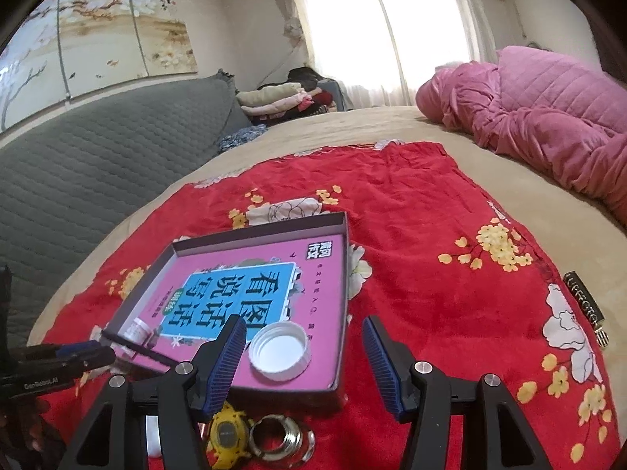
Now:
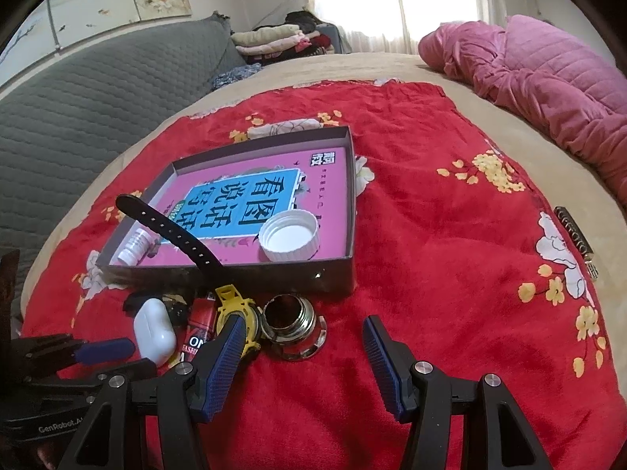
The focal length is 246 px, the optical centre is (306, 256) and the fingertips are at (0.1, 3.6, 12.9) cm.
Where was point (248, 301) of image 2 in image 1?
[240, 413]
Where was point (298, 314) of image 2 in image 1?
[285, 438]
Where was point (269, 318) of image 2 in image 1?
[257, 440]
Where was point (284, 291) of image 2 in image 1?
[273, 410]
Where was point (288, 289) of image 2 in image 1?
[278, 404]
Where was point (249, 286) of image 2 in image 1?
[241, 398]
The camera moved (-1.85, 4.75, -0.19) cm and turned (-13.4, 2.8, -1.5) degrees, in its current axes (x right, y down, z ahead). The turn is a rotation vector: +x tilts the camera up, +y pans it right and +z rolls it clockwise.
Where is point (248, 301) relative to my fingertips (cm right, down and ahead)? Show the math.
Same point in image 1: (240, 413)
Lens distortion: too large to triangulate
Depth ~ 18.1 cm
Right of the camera ~ -4.4 cm
Down from the camera ~ 3.4 cm
Offset = (right, down, depth) - fingertips = (-4.4, 3.4, 18.1) - (0.1, 3.6, 12.9) = (-4.5, -0.2, 5.2) cm
Between the fingers? no
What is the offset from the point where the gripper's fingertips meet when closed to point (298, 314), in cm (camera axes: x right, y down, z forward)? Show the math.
Same point in image 1: (285, 438)
Lens distortion: too large to triangulate
Depth ~ 14.5 cm
Right of the camera = (x - centre x) * depth / focal length = (298 - 306) * 14.5 / 246 = -0.5 cm
Down from the camera = (y - centre y) * depth / focal length = (314 - 256) * 14.5 / 246 = 3.4 cm
Offset = (right, down, depth) - fingertips = (-0.5, 3.4, 14.5) - (0.1, 3.6, 12.9) = (-0.6, -0.2, 1.6) cm
Between the fingers? no
